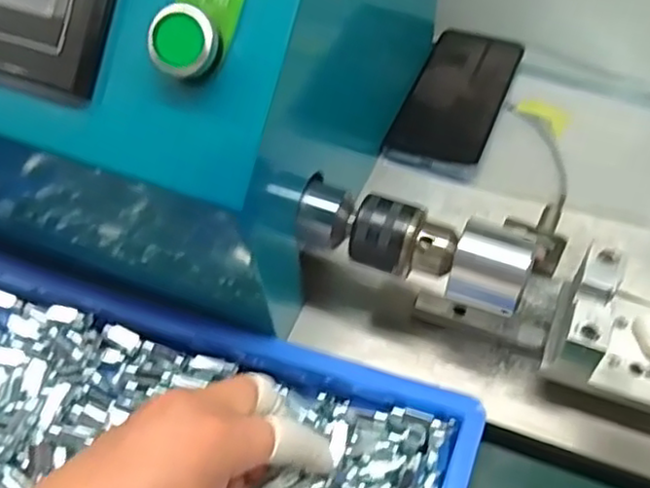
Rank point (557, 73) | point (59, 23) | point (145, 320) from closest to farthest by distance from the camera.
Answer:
point (59, 23) → point (145, 320) → point (557, 73)

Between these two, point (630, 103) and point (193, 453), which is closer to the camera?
point (193, 453)

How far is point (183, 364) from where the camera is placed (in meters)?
0.411

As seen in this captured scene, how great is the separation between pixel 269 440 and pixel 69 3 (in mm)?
213

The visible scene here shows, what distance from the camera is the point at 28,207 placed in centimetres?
48.7

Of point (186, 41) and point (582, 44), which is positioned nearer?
point (186, 41)

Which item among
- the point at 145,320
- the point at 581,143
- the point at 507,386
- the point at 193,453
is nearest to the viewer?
the point at 193,453

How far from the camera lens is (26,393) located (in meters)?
0.420

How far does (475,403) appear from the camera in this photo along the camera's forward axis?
0.359 metres

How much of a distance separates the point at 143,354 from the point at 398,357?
6.18 inches

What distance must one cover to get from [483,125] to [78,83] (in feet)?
0.920

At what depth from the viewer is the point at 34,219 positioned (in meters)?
0.484

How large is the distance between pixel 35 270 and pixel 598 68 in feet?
1.541

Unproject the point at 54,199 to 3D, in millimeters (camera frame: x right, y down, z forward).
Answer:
(-190, -31, 495)

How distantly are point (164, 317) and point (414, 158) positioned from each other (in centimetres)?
20.0

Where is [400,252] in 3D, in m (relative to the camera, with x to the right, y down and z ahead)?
(0.040, 0.005, 0.342)

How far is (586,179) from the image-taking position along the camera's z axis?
0.472 meters

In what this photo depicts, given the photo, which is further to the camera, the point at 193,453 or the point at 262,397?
the point at 262,397

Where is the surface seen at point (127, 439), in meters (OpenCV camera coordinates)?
(-0.083, 0.084, 0.292)

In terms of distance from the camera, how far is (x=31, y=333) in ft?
1.458

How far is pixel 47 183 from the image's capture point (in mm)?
505

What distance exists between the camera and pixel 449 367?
39.0cm

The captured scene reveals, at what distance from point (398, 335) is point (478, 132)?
165 millimetres
